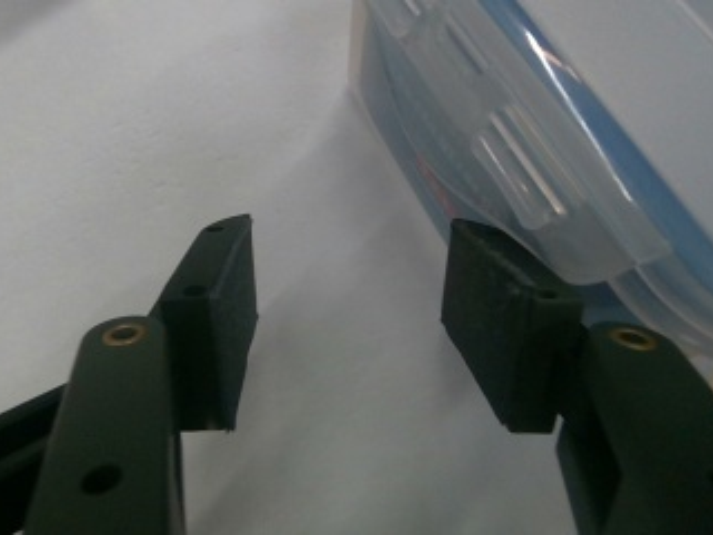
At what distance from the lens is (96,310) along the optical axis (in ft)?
0.382

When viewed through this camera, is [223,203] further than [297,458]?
Yes

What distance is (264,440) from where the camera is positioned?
0.355ft

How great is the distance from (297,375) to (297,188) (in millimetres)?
52

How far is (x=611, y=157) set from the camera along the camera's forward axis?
0.074 metres

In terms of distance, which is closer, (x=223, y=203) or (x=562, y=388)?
(x=562, y=388)

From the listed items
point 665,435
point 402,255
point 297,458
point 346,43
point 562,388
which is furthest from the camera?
point 346,43

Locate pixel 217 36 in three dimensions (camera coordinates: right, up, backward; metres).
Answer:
(-0.046, 0.076, -0.155)

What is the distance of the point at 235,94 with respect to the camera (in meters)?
0.146

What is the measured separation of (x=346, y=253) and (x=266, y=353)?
3.4 cm

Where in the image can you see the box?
(560, 143)

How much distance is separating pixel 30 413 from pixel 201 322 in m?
0.026

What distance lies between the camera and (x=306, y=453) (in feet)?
0.354

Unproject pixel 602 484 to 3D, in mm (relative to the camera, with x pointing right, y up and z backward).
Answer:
(33, -29, -68)

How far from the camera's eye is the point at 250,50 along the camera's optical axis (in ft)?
0.505

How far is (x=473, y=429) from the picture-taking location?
114mm

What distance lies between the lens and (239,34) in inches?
6.15

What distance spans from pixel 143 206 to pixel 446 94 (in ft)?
0.280
